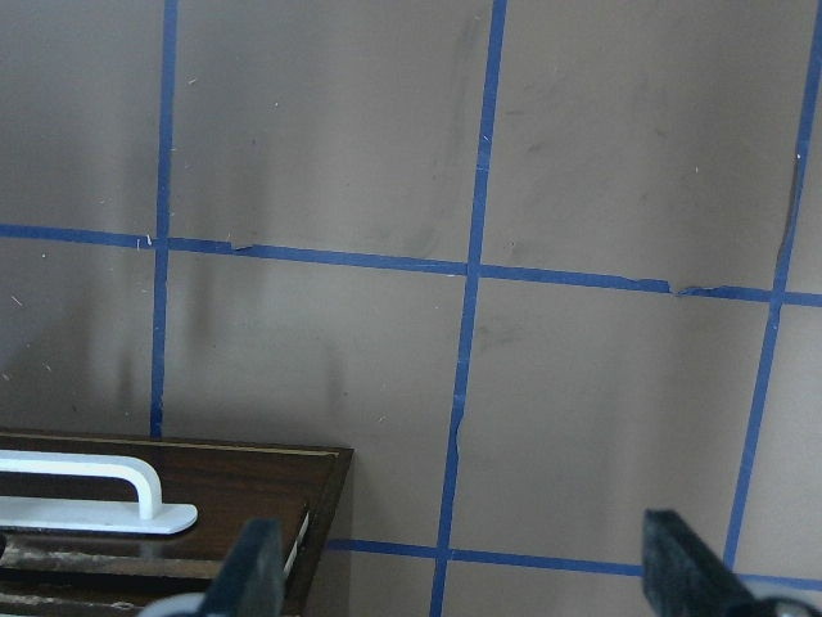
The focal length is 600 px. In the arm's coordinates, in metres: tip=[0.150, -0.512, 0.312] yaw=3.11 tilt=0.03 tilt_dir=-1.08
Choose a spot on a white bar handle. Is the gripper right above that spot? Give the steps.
White bar handle: at (55, 463)
Where the gripper would land: (437, 350)
Error right in the picture ≈ -0.230 m
Error up in the picture ≈ -0.043 m
Picture right, in the arm's axes = (cos(yaw), sin(yaw)) = (cos(3.11), sin(3.11)) = (-1.000, 0.032)
Picture up, in the arm's axes = (-sin(yaw), cos(yaw)) = (-0.032, -1.000)
Move = error right · picture right + error up · picture up = -0.230 · (-1.000, 0.032) + (-0.043) · (-0.032, -1.000) = (0.231, 0.036) m
Target = tip + move = (0.150, -0.512) + (0.231, 0.036) = (0.381, -0.476) m
Distance to move = √(0.231² + 0.036²) = 0.234 m
Lined up (within 0.02 m)? 0.234 ≥ 0.02, so no
